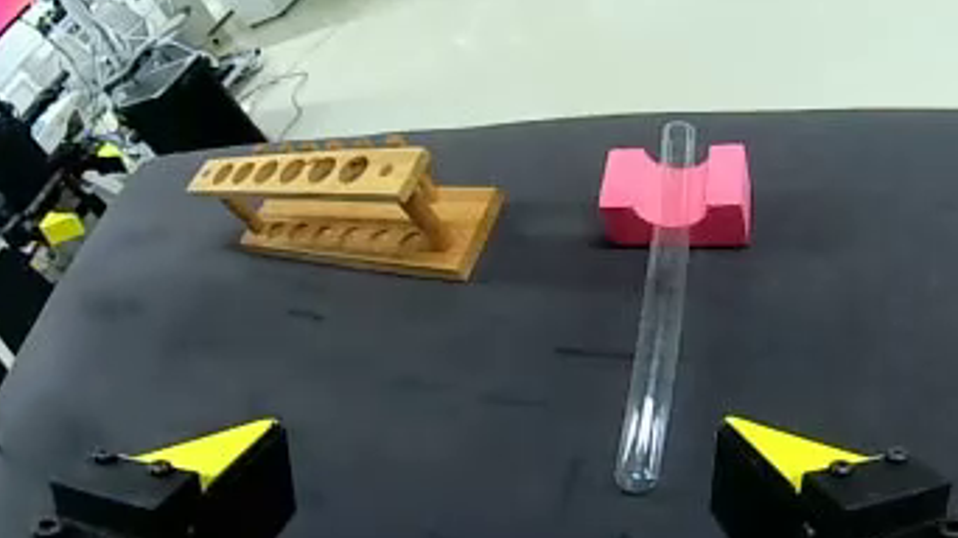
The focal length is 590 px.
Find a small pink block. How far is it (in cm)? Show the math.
Location: (712, 205)
Edge pixels: (600, 194), (749, 194)
Apparent span = 749 - 600 = 149 px
Physical span ≈ 8.0 cm
Depth = focal length × physical span / apparent span = 590 × 8.0 / 149 = 31.7 cm
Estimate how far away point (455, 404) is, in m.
0.313
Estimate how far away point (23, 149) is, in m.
0.429
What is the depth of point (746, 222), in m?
0.300
